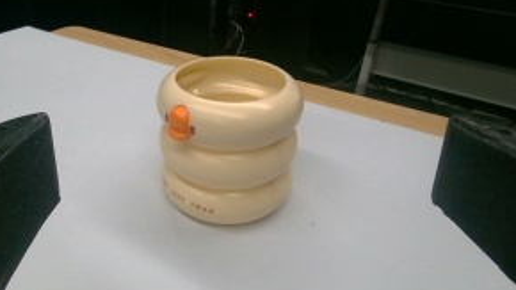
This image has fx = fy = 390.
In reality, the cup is 9.4 cm wide.
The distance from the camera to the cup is 23.9 cm.
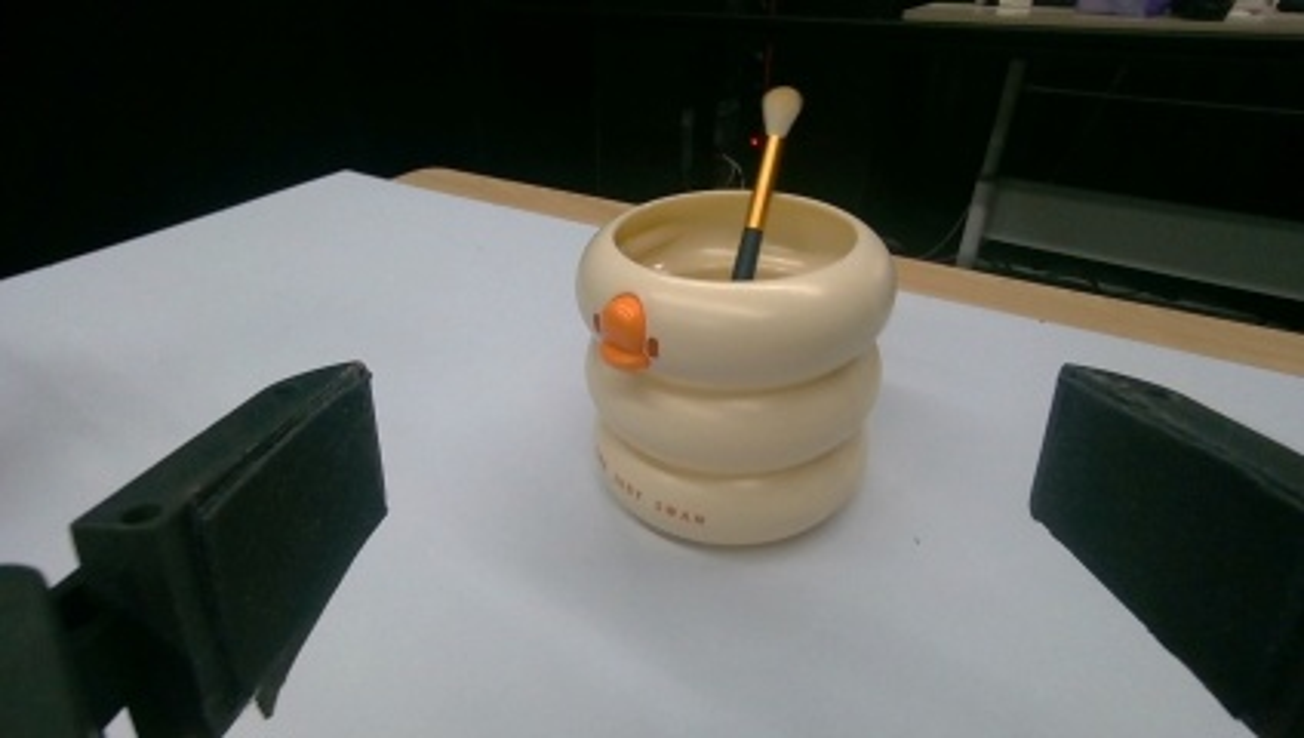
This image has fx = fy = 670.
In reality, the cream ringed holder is 9.6 cm wide.
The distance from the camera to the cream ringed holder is 18.9 cm.
